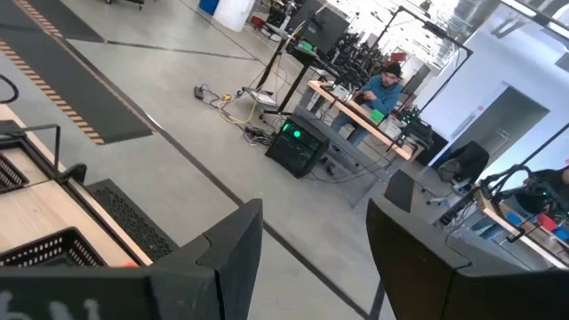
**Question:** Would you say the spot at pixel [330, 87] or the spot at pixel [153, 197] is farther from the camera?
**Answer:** The spot at pixel [330, 87].

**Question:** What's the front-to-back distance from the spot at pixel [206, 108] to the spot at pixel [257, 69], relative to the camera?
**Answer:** 6.3 feet.

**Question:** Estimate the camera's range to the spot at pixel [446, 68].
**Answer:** 10.7 feet.

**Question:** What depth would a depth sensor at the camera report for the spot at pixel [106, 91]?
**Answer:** 8.0 feet.

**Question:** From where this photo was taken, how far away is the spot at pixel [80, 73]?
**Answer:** 8.1 feet.

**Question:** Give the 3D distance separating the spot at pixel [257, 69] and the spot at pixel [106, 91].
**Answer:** 9.8 feet.

